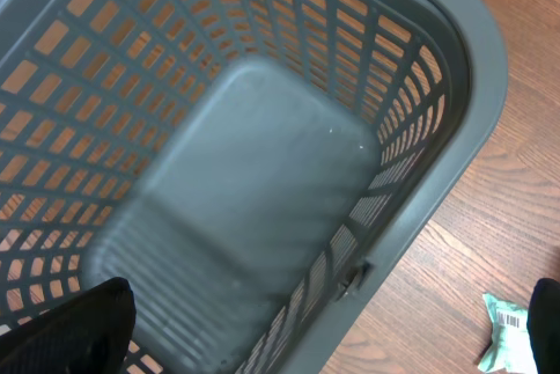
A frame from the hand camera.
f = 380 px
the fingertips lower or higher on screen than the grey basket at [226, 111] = lower
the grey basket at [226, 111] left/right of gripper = left
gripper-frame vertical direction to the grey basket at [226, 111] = down
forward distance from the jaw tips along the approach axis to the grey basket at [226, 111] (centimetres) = 38.6
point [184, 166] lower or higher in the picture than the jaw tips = higher
